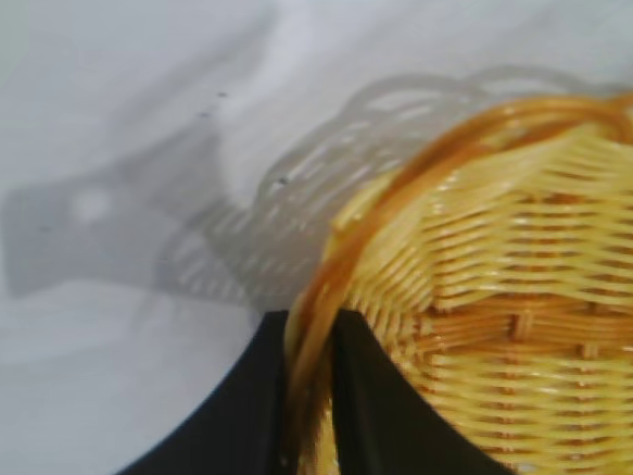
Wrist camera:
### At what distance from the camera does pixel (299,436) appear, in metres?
0.10 m

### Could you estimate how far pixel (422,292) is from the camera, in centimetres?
15 cm

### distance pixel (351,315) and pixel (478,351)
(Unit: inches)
2 in

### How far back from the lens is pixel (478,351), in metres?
0.15 m

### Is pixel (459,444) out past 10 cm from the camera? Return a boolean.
false

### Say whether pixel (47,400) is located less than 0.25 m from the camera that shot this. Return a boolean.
true

